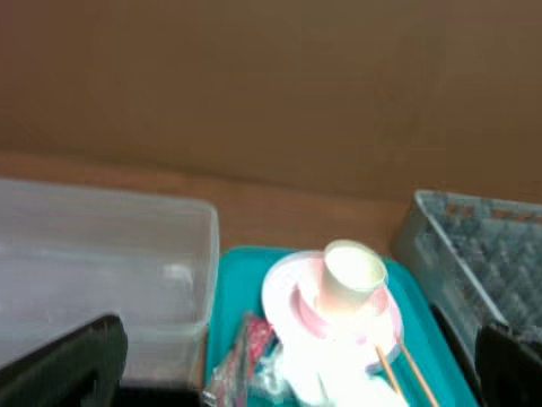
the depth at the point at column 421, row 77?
60.7 centimetres.
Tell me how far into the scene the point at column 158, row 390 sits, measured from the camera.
33.2 centimetres.
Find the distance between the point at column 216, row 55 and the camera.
58.7 centimetres.
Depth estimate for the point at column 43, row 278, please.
45.9 centimetres.
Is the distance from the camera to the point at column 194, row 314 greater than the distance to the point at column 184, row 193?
No.
